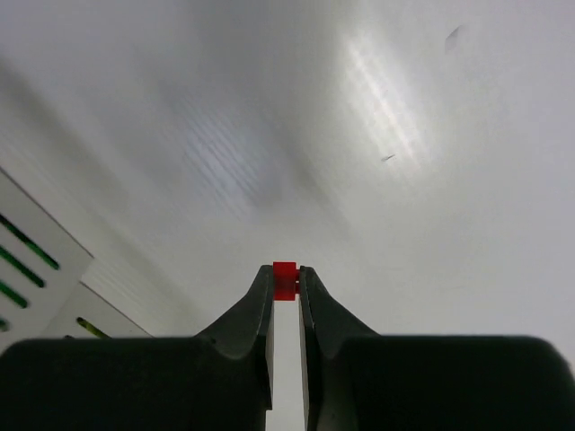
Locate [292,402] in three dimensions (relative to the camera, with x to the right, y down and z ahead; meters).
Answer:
(-0.001, 0.148, 0.285)

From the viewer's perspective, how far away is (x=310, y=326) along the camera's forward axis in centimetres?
8.4

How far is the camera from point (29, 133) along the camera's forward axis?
6.50 inches

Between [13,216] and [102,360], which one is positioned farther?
[13,216]

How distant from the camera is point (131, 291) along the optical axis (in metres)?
0.220

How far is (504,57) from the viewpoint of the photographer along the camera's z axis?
0.143 m

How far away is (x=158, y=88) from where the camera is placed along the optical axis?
153mm

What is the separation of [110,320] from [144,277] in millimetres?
38

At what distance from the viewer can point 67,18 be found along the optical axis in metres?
0.139

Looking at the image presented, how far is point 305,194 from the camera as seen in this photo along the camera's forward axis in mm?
180

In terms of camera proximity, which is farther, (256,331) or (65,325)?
(65,325)

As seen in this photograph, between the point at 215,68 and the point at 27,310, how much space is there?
0.139 meters

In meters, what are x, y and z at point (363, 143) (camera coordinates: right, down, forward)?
(0.032, -0.036, 0.165)

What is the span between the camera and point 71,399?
0.030 metres

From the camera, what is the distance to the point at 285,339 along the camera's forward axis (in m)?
0.242

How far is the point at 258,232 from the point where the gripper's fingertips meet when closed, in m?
0.050

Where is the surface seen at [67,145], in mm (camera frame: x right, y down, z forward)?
(-108, -36, 168)

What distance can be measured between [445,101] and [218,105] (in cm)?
9.9

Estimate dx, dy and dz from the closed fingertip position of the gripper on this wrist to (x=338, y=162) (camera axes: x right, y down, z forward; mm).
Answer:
(24, -49, 22)

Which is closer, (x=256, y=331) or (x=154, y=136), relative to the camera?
(x=256, y=331)

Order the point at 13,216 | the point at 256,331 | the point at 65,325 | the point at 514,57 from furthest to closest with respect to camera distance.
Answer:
the point at 65,325 → the point at 13,216 → the point at 514,57 → the point at 256,331

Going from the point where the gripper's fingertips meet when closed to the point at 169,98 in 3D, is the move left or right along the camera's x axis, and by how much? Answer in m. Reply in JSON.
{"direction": "left", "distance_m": 0.052}

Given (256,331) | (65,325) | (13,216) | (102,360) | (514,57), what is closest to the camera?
(102,360)

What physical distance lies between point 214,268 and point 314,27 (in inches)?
5.42

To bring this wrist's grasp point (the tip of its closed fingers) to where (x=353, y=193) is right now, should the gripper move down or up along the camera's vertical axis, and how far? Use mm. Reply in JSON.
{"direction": "up", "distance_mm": 35}

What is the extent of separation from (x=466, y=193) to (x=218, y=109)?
0.420 feet

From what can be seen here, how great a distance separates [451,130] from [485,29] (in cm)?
4.1
